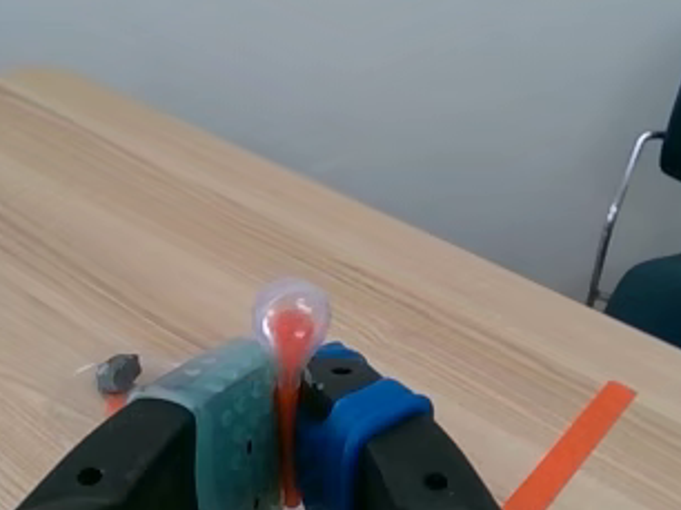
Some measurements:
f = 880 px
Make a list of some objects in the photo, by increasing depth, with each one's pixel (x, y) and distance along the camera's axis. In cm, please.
1. dark brown rock: [116, 375], 51.7 cm
2. clear plastic bag: [79, 406], 51.9 cm

